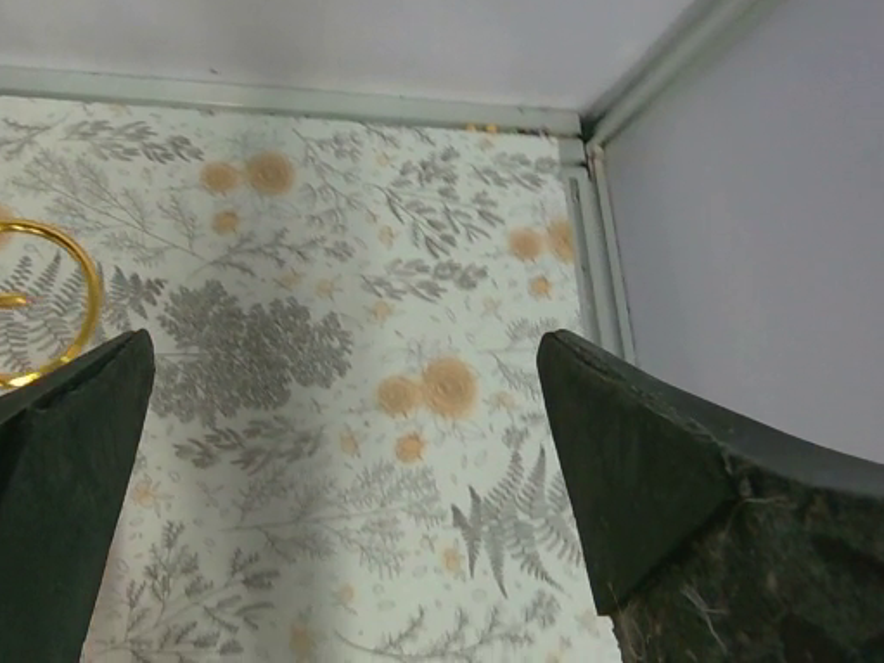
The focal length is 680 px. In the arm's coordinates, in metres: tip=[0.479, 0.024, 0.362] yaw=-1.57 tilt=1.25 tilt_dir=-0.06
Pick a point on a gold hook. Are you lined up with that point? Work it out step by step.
Gold hook: at (11, 225)
Going straight down, the gripper lands at: (264, 462)
Gap right in the image ≈ -0.195 m
Gap up in the image ≈ 0.163 m
Image right, in the arm's axes = (cos(yaw), sin(yaw)) = (cos(-1.57), sin(-1.57)) = (0.001, -1.000)
Image up, in the arm's axes = (-sin(yaw), cos(yaw)) = (1.000, 0.001)
Move = gap right * image right + gap up * image up = -0.195 * (0.001, -1.000) + 0.163 * (1.000, 0.001) = (0.163, 0.195) m
New position = tip + move = (0.479, 0.024) + (0.163, 0.195) = (0.642, 0.219) m
Distance to move = sqrt(0.163^2 + 0.195^2) = 0.254 m
Lined up (within 0.02 m)? 0.254 >= 0.02, so no
